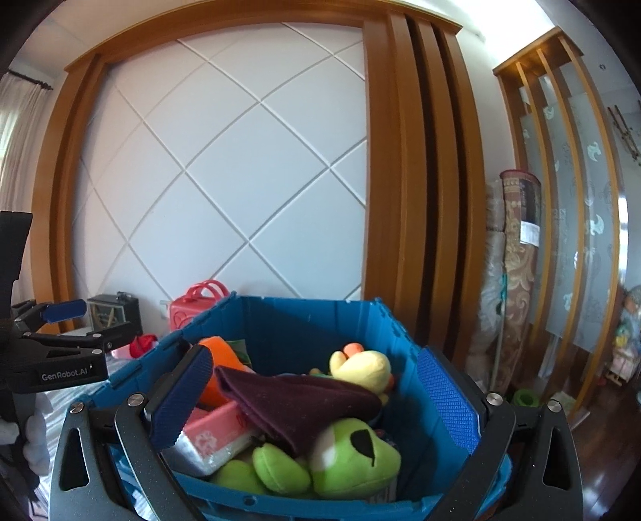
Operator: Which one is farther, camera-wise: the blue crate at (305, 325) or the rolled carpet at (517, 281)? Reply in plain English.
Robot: Probably the rolled carpet.
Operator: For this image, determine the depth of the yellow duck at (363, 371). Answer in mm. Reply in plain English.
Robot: The camera is 337 millimeters from the yellow duck at (363, 371).
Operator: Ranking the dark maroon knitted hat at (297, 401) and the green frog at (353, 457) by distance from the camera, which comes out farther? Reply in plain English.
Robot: It's the dark maroon knitted hat.
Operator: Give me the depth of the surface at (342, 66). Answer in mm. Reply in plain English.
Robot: Estimated at 819 millimeters.
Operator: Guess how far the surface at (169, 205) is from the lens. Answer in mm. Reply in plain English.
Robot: It's about 878 millimeters away.
